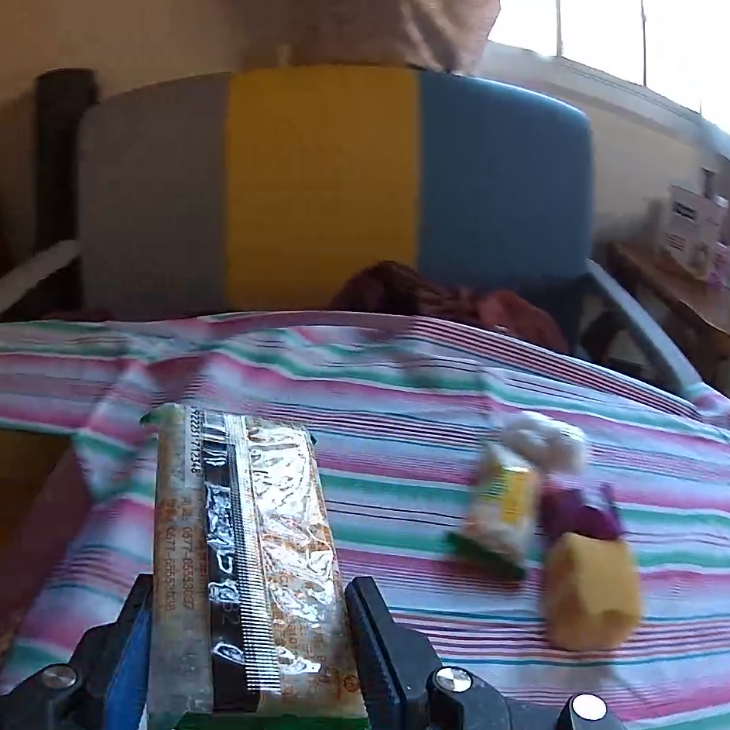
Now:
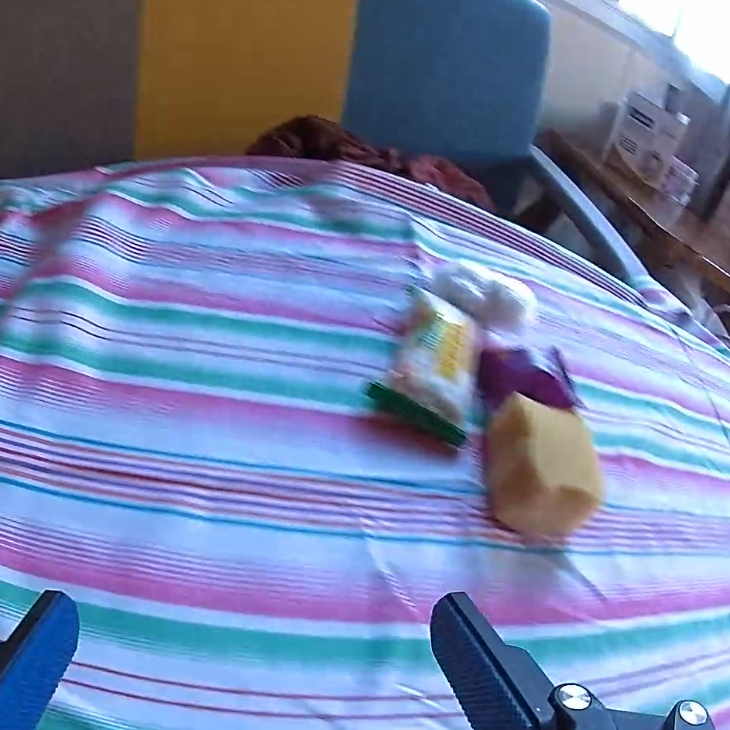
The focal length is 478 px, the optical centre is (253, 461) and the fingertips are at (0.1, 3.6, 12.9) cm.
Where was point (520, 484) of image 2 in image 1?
[569, 611]
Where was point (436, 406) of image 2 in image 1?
[501, 548]
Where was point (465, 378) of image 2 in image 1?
[526, 522]
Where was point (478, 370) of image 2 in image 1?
[539, 511]
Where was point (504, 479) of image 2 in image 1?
[556, 607]
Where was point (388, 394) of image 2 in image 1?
[462, 540]
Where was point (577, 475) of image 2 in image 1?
[618, 600]
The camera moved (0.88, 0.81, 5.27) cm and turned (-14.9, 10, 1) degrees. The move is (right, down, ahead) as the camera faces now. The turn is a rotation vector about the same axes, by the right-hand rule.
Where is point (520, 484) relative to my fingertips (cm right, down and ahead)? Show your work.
Match in image 1: (569, 611)
Lens distortion: too large to triangulate
Depth: about 20.2 cm
Right of the camera: about 12.8 cm
Down from the camera: about 1.1 cm
Offset = (right, down, depth) - fingertips = (12.8, 1.1, 20.2) - (0.1, 3.6, 12.9) = (12.7, -2.5, 7.3) cm
Between the fingers? no
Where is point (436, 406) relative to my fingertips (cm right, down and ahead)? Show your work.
Match in image 1: (501, 548)
Lens distortion: too large to triangulate
Depth: about 23.5 cm
Right of the camera: about 9.6 cm
Down from the camera: about -2.9 cm
Offset = (right, down, depth) - fingertips = (9.6, -2.9, 23.5) - (0.1, 3.6, 12.9) = (9.5, -6.5, 10.6) cm
Between the fingers? no
